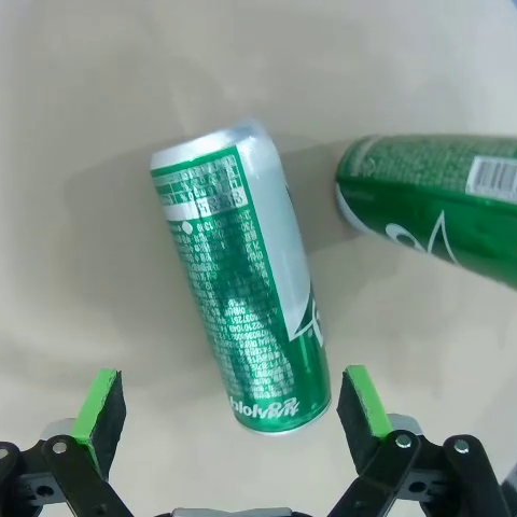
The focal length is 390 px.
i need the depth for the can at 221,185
13.3 centimetres or so.

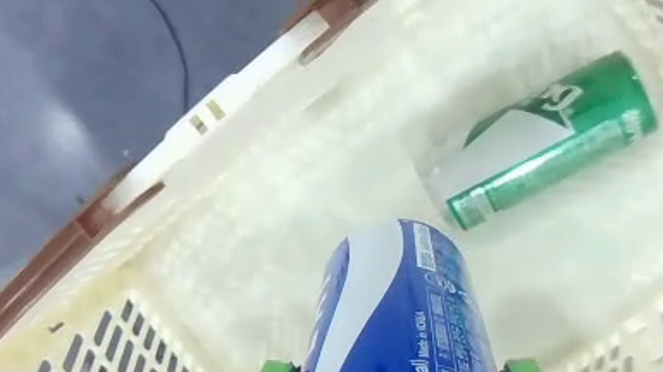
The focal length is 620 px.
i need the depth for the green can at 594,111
31.3 centimetres or so.

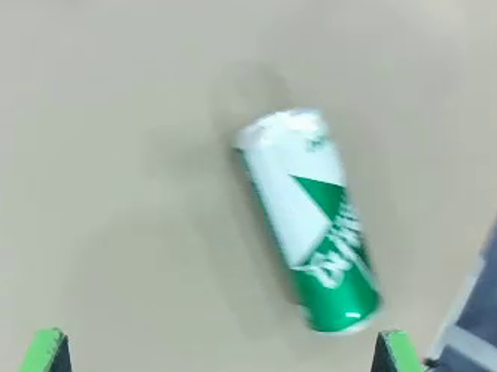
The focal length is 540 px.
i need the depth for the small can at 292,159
29.8 centimetres or so.

